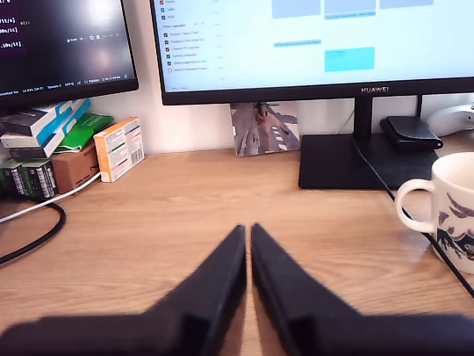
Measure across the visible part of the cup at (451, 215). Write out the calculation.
Physical size ≈ 9.6 cm
Edges: (451, 154), (451, 262)
Size in the image = 262 - 154 = 108 px
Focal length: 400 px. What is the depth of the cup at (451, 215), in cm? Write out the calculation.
Distance = focal length × physical size / size in the image = 400 × 9.6 / 108 = 35.6 cm
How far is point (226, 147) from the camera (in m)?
0.686
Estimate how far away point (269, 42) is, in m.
0.503
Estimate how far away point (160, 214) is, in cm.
49.6
